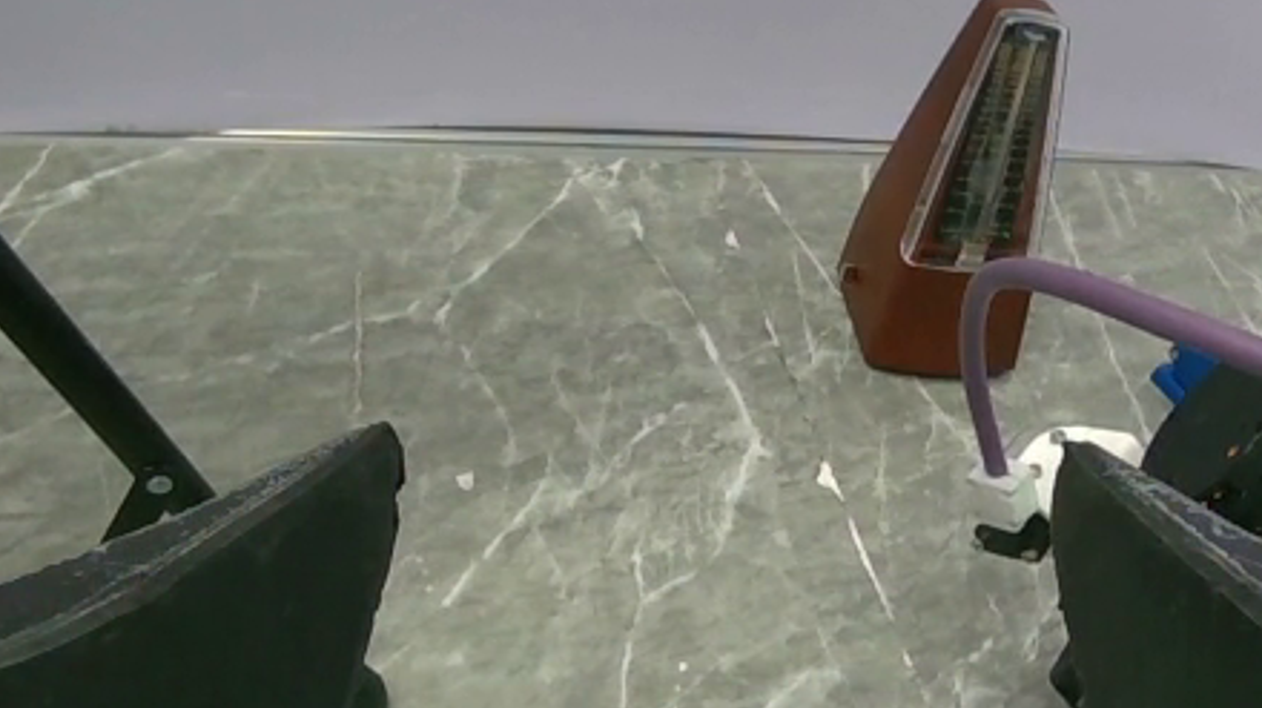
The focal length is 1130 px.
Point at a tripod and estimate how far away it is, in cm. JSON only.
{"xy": [15, 296], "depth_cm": 25.5}
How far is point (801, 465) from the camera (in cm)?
57.0
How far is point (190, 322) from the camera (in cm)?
55.5
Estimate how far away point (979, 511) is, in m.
0.386
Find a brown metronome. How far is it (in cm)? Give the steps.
Pixel: (953, 202)
Edge pixels: (867, 358), (1060, 26)
Apparent size = sqrt((1060 - 867)^2 + (358 - 26)^2) = 384 px
Physical size ≈ 20.4 cm
Depth = focal length * physical size / apparent size = 1130 * 20.4 / 384 = 60.0 cm
